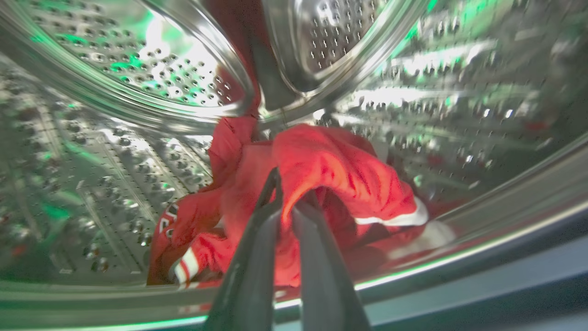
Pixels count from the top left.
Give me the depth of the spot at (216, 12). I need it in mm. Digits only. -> 274
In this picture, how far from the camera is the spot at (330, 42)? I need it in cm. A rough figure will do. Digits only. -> 34
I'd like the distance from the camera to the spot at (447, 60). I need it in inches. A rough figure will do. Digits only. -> 11
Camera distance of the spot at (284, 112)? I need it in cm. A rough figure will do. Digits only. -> 41
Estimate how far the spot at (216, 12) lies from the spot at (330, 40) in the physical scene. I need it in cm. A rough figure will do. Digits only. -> 16
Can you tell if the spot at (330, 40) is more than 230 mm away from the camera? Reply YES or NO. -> YES
